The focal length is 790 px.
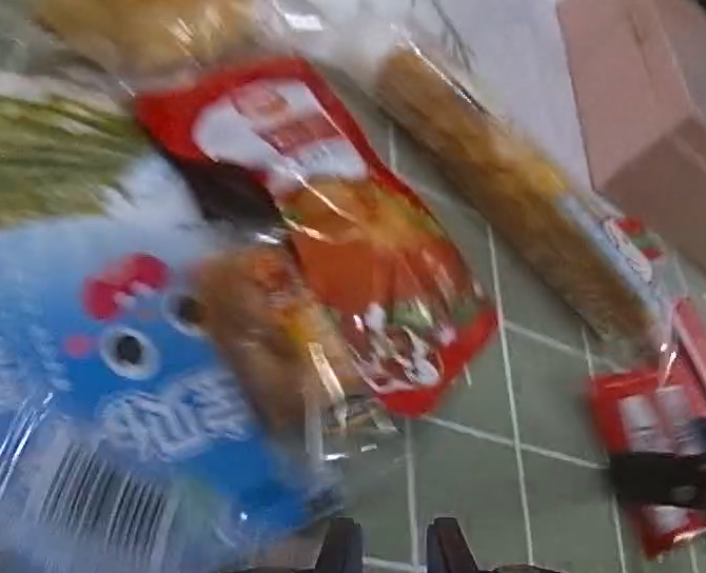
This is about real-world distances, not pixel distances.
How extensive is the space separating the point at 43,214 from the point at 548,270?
0.639 ft

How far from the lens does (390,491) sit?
213 mm

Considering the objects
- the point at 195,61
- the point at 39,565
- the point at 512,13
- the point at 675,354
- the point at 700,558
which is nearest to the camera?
the point at 39,565

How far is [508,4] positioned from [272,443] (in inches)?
14.26

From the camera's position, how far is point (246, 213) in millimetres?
214

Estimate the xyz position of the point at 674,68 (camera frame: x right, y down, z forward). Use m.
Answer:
(0.163, -0.114, 0.372)

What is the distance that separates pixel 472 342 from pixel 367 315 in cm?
4.2

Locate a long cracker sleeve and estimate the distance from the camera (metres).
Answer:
[514, 189], 0.292 metres

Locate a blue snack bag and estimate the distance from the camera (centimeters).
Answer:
[50, 305], 16.4 centimeters

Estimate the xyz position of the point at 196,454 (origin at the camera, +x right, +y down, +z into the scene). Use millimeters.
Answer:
(-34, 36, 168)

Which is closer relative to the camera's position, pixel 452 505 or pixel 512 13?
pixel 452 505

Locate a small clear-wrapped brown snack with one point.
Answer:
[260, 325]

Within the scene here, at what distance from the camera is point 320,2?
1.077ft

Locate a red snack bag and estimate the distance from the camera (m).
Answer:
[344,220], 0.232 m

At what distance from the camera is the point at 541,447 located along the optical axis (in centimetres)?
25.9

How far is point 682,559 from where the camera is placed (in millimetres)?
273

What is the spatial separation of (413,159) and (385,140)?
0.54 inches

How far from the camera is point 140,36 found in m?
0.215

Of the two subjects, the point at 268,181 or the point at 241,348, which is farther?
the point at 268,181

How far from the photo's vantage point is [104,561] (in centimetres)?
14.3

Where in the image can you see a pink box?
(703, 157)

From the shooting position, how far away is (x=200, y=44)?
230 millimetres
